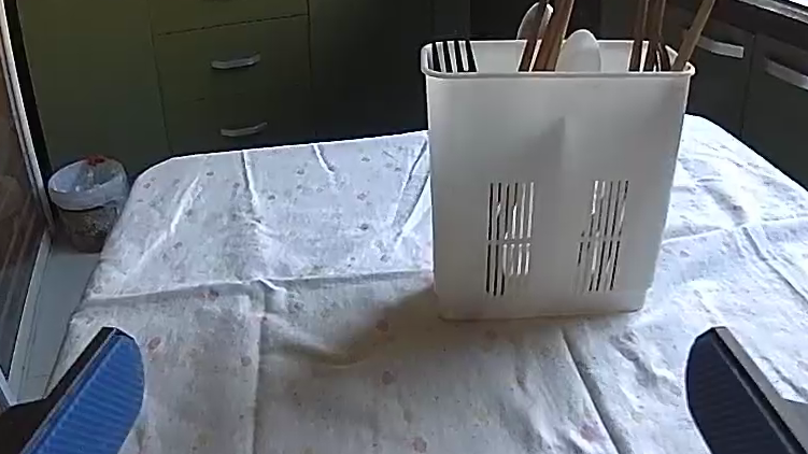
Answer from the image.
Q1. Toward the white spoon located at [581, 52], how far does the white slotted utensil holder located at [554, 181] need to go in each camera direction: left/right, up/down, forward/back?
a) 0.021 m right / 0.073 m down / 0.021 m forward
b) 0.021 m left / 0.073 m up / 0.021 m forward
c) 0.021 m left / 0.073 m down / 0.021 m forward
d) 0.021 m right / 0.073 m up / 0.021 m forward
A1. d

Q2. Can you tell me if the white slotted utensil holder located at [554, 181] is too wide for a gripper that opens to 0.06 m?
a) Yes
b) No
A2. a

